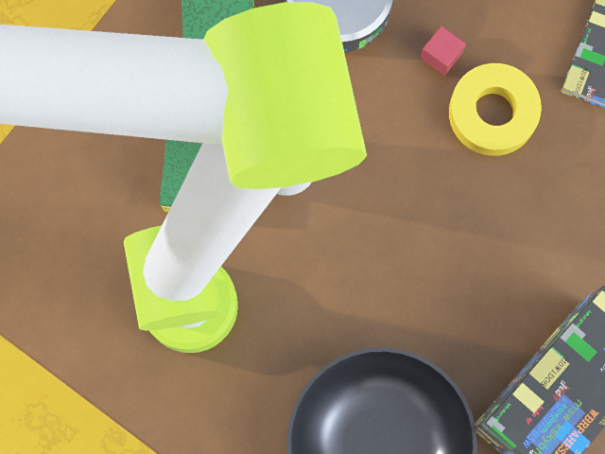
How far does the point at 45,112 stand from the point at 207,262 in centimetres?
21.2

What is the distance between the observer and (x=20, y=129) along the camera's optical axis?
1051mm

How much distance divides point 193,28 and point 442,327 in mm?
304

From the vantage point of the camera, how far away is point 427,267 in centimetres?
102.9

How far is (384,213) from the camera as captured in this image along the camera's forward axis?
103.7 cm

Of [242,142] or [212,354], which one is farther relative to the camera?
[212,354]

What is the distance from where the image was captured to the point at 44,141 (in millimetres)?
1049

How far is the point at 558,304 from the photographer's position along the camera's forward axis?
1.023m

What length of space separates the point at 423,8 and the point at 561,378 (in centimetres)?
32.6

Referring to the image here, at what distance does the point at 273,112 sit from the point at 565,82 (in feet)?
1.929

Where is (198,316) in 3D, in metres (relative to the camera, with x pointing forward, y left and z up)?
(0.871, 0.068, -0.059)

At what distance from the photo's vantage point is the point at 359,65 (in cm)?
106.1

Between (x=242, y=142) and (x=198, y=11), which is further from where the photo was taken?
(x=198, y=11)

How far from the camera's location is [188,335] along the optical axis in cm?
98.4

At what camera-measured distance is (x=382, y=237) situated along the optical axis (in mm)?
1033

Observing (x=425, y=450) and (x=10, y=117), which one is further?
(x=425, y=450)

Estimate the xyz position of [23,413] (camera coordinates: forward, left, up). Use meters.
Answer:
(1.696, 0.358, -0.239)

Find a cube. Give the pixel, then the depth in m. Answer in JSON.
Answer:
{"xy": [442, 50], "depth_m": 1.037}
